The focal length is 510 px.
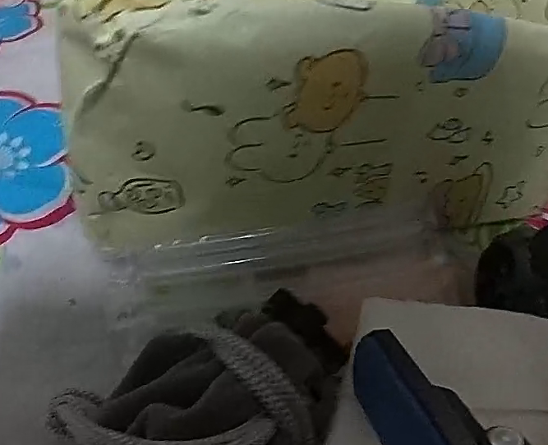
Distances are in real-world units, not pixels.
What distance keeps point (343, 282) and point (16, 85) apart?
7.08 inches

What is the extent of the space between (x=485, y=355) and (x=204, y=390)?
0.070 metres

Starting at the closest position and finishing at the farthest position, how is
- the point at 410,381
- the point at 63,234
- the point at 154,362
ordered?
1. the point at 410,381
2. the point at 154,362
3. the point at 63,234

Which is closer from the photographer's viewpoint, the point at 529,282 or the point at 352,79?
the point at 352,79

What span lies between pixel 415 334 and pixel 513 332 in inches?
1.11

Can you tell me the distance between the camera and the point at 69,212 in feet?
0.587

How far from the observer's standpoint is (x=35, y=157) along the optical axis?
193 millimetres

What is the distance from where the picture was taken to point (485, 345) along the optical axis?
4.73 inches

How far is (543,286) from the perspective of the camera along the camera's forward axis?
5.60 inches

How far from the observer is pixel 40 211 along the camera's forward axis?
176mm

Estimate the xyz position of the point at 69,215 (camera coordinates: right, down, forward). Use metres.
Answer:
(-0.076, -0.002, 0.178)

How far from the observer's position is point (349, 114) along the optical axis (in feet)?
0.417

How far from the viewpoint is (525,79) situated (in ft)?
0.448

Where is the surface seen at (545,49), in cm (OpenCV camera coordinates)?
(8.4, -4.8, 13.0)

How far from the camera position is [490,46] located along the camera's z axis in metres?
0.123

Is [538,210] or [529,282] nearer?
[529,282]

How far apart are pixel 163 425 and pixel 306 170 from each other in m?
0.078

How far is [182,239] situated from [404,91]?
8.0cm

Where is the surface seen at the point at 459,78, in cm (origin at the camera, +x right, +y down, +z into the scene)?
(5.3, -3.8, 13.0)

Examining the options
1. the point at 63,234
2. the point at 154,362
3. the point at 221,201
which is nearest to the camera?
the point at 154,362

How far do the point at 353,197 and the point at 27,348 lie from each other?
4.50 inches

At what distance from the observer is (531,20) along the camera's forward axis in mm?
190

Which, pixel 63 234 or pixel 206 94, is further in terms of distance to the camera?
pixel 63 234
